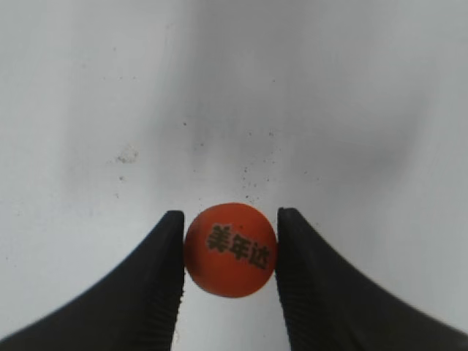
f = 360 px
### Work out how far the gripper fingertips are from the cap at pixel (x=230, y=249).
About 0.018 meters.

